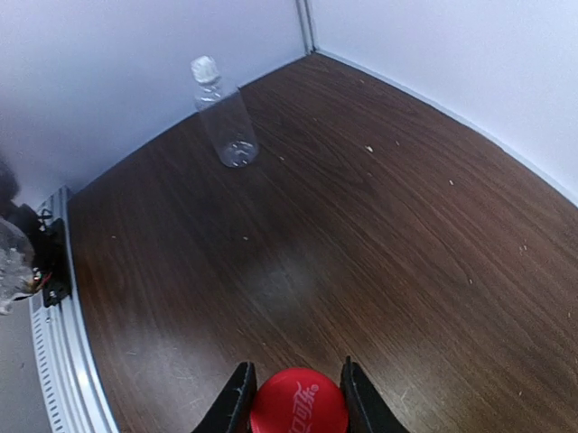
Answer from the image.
- width of the taller plain bottle (cm)? Round it. Reply in plain English.
- I'd put it at 7 centimetres.
- How far into the scene is the taller plain bottle, counting from the camera (cm)? Round it. Reply in plain English.
- Looks like 40 centimetres.
- Checking: how far is the white cap from my camera right now (cm)? Round it. Reply in plain English.
- 37 centimetres or so.
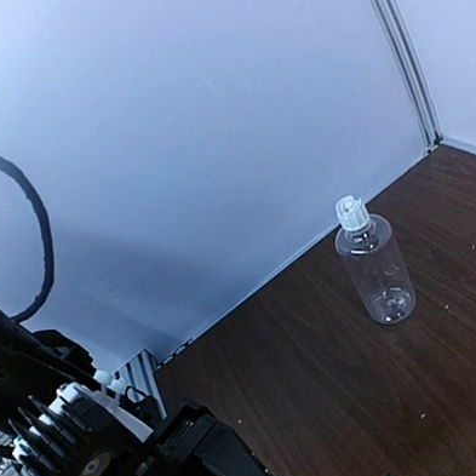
- width of the white cap (cm)? Round it. Reply in plain English.
- I'd put it at 3 centimetres.
- How far into the scene is the taller plain bottle near <366, 245>, counting from the camera (cm)? Round it. Reply in plain English.
- Looks like 44 centimetres.
- Checking: how far is the white cap from my camera right now (cm)? Round it. Reply in plain English.
- 42 centimetres or so.
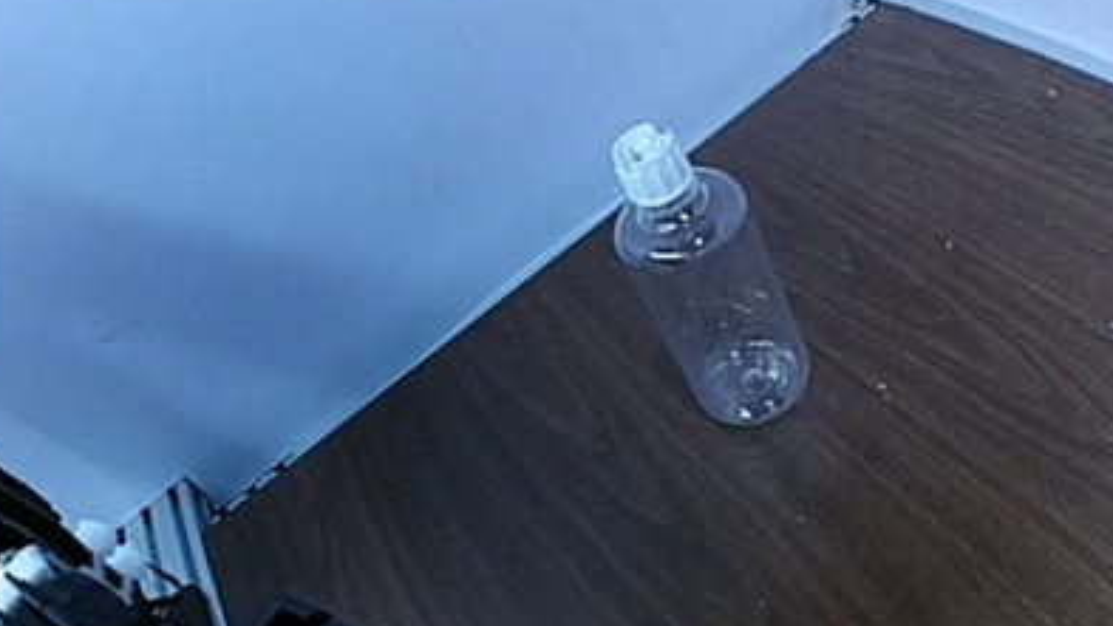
- width of the plain bottle (cm)? Round it. Reply in plain English.
- I'd put it at 7 centimetres.
- How far into the scene is the plain bottle, counting from the camera (cm)? Round it. Reply in plain English.
- Looks like 44 centimetres.
- Checking: how far is the white cap from my camera right now (cm)? Round it. Reply in plain English.
- 43 centimetres or so.
